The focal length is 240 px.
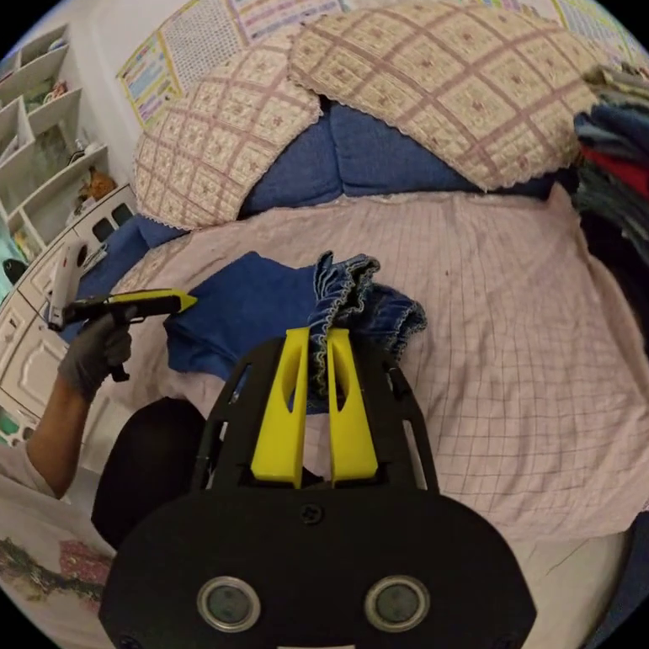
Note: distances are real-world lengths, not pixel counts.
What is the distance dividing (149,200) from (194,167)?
1.296 feet

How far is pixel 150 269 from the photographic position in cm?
86.9

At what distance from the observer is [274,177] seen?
26.42 inches

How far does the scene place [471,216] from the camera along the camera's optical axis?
1.425 ft

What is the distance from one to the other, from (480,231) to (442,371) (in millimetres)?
338

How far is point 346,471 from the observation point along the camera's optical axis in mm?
58

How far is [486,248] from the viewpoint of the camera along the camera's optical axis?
1.220ft

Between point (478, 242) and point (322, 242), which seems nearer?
point (478, 242)

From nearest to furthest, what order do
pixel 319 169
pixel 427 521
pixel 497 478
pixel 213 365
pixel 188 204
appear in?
pixel 427 521, pixel 497 478, pixel 213 365, pixel 319 169, pixel 188 204

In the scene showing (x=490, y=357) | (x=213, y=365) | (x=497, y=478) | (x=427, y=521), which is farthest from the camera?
(x=213, y=365)

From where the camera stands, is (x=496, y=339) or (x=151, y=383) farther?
(x=151, y=383)

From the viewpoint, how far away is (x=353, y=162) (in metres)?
0.60

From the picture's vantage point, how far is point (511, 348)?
24.5 cm

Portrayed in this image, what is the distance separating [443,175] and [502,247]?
0.28m

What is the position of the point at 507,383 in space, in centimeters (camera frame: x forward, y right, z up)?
(22.5, 21.8, -6.8)

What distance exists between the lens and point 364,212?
554 millimetres

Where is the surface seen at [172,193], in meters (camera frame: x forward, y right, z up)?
(0.814, -0.664, 0.576)

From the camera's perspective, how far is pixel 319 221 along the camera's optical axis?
59.8 cm

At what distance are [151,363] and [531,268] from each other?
2.571 ft

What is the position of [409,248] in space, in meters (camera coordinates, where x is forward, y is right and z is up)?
(0.429, 0.165, 0.148)

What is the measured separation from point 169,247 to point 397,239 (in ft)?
3.38

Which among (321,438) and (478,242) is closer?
(321,438)
